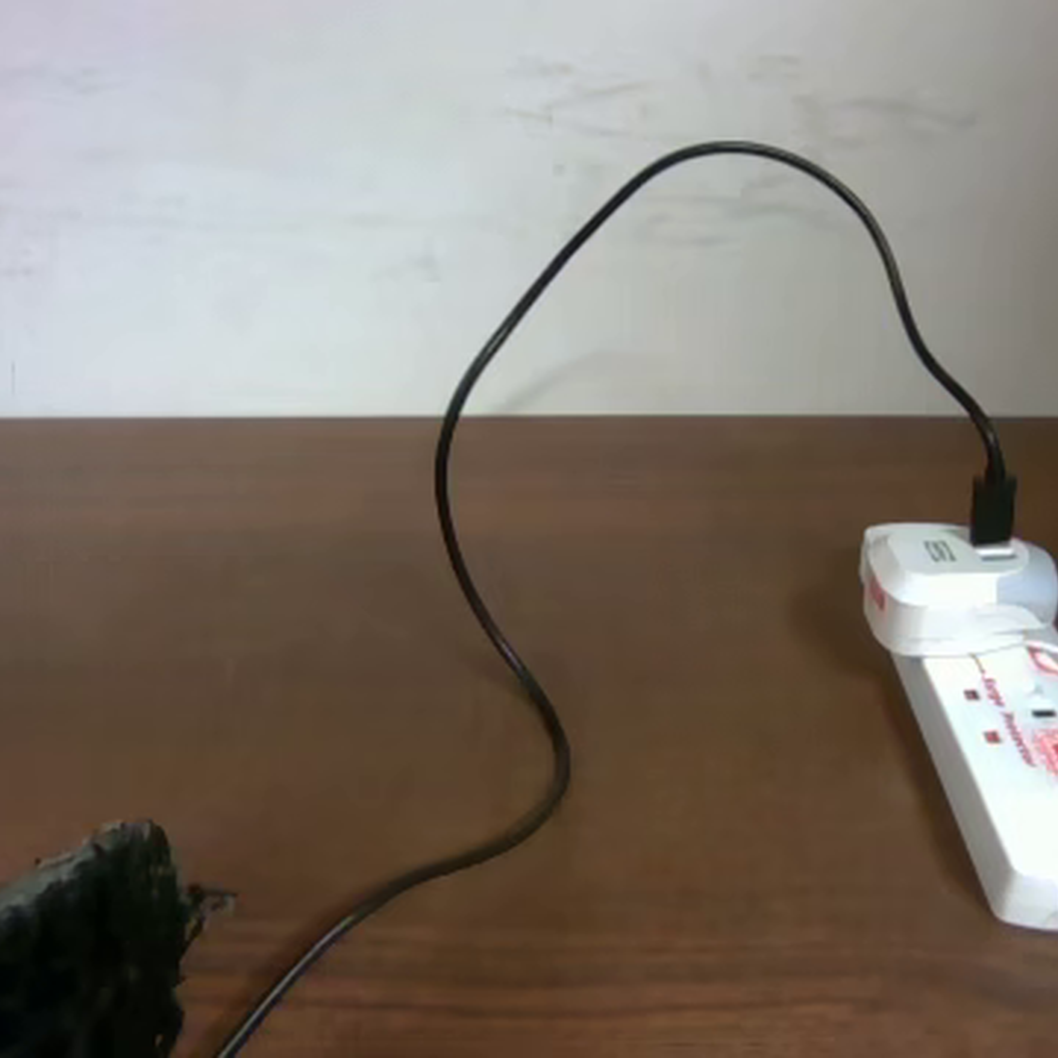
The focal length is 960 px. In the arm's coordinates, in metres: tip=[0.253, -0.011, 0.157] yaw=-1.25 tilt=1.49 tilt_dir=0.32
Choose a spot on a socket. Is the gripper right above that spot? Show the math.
Socket: pixel (1030, 736)
Where the gripper would land: below the image
Offset right in the image ~ 0.131 m
Offset up in the image ~ 0.179 m
Image right, in the arm's axes = (cos(yaw), sin(yaw)) = (cos(-1.25), sin(-1.25)) = (0.315, -0.949)
Image up, in the arm's axes = (-sin(yaw), cos(yaw)) = (0.949, 0.315)
Move = offset right * image right + offset up * image up = 0.131 * (0.315, -0.949) + 0.179 * (0.949, 0.315) = (0.211, -0.068) m
New position = tip + move = (0.253, -0.011) + (0.211, -0.068) = (0.464, -0.079) m
Length of the move = sqrt(0.211**2 + (-0.068)**2) = 0.222 m
Lined up (within 0.02 m)? 0.222 >= 0.02, so no
